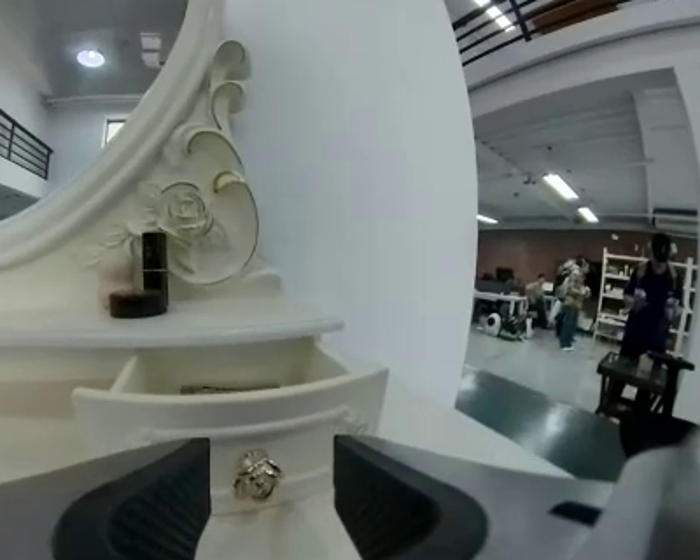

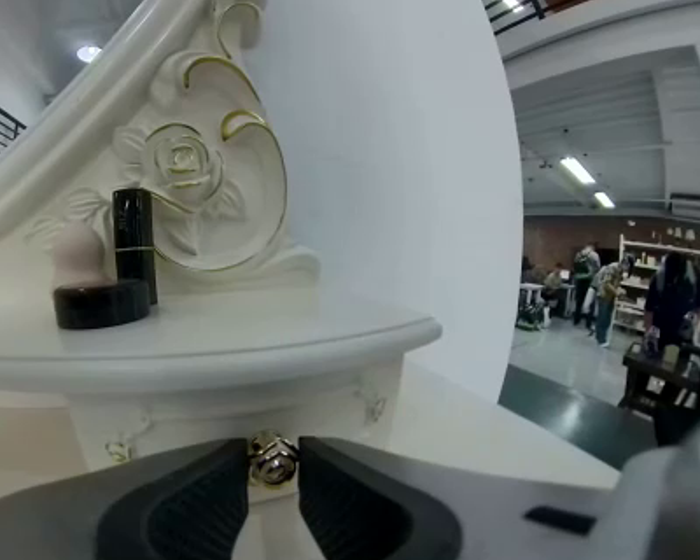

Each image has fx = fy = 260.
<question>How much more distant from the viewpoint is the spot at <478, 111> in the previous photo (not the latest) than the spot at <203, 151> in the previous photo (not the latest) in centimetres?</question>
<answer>253.2 centimeters farther.</answer>
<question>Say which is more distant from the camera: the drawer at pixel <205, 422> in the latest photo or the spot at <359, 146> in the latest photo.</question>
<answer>It's the spot at <359, 146> in the latest photo.</answer>
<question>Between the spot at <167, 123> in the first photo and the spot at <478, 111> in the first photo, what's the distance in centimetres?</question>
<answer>That's roughly 352.8 centimeters.</answer>
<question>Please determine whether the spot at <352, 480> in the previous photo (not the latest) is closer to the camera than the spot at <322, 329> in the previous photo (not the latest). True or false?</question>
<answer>True.</answer>
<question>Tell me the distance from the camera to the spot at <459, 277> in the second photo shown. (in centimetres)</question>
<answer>Somewhere near 46.4 centimeters.</answer>
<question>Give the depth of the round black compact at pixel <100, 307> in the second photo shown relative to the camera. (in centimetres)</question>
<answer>Somewhere near 8.2 centimeters.</answer>
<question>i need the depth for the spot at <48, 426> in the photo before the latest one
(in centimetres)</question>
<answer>About 10.8 centimeters from the camera.</answer>
